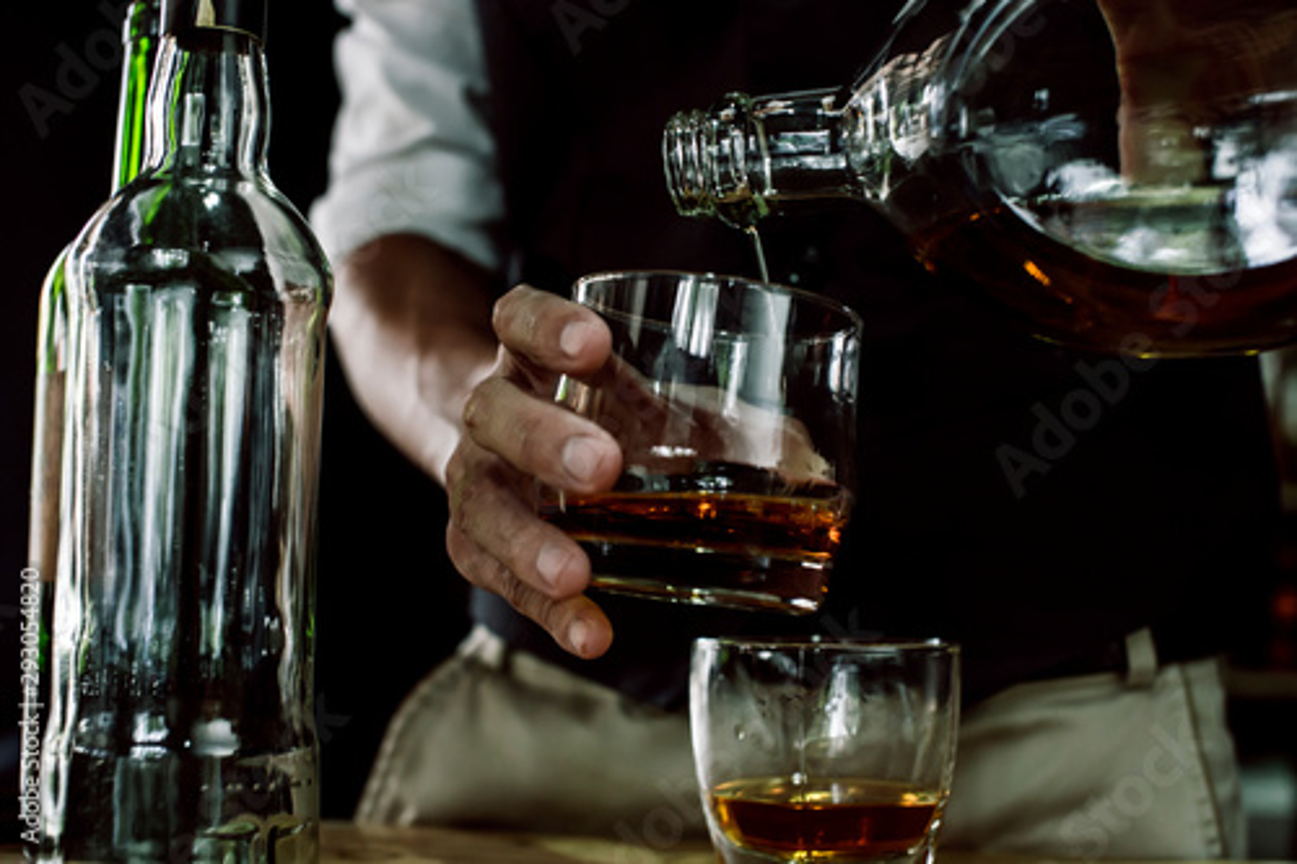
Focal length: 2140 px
the tumbler glass in hand at (717, 439) how wide
=> Approximately 91 millimetres
Say the depth of the glass rim at (732, 281).
=> Approximately 610 millimetres
Quick question, how long is the bottle shoulder at (203, 234)?
=> Approximately 65 millimetres
The glass rim at (732, 281) — real length?
=> Approximately 82 millimetres
